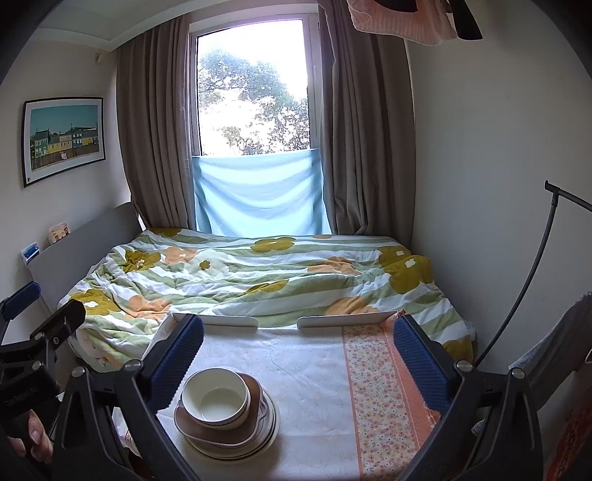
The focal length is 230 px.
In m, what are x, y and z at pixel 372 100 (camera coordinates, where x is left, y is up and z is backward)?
(-0.482, 0.963, -1.153)

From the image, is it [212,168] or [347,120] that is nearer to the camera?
[347,120]

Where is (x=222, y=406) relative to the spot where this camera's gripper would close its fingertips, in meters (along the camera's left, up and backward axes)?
(0.130, -0.235, -0.187)

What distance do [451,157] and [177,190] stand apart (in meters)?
1.77

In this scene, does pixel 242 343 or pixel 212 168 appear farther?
pixel 212 168

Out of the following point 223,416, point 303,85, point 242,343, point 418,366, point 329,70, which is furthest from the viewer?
point 303,85

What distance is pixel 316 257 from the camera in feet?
4.01

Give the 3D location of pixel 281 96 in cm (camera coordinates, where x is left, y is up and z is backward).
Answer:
(11.5, 114.7, -138.5)

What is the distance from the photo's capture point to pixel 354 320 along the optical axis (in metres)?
0.55

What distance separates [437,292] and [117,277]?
1621mm

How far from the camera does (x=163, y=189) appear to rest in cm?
144.5

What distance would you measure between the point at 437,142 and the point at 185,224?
1.81 meters

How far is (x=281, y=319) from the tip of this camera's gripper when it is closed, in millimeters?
751

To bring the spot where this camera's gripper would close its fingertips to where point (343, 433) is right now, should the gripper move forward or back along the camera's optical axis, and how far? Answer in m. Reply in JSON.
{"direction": "forward", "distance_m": 0.176}

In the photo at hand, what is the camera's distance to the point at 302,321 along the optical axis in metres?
0.56

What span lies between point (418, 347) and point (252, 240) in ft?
4.75

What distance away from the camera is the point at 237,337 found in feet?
1.78

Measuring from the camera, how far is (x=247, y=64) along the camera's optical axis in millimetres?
1251

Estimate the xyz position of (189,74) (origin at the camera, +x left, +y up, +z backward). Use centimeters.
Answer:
(78.7, 130.6, -115.3)

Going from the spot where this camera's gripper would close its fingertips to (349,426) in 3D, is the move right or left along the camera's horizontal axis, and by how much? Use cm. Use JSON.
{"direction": "right", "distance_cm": 9.5}

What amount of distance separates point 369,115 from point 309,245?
920 millimetres

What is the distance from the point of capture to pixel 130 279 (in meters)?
0.98

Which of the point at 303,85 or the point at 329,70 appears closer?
the point at 329,70

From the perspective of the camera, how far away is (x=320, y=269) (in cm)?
113.4

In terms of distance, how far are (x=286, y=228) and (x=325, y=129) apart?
0.79m

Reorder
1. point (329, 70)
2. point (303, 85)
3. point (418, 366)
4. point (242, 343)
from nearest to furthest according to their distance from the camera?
point (418, 366), point (242, 343), point (329, 70), point (303, 85)

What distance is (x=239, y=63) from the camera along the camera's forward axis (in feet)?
4.08
